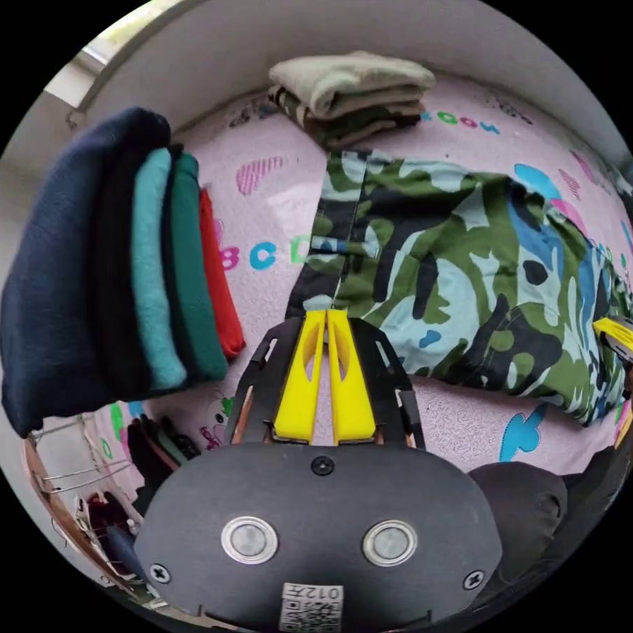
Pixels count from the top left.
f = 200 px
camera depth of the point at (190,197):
23 cm
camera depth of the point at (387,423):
6 cm
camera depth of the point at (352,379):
8 cm
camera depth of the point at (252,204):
30 cm
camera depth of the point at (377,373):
8 cm
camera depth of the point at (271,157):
30 cm
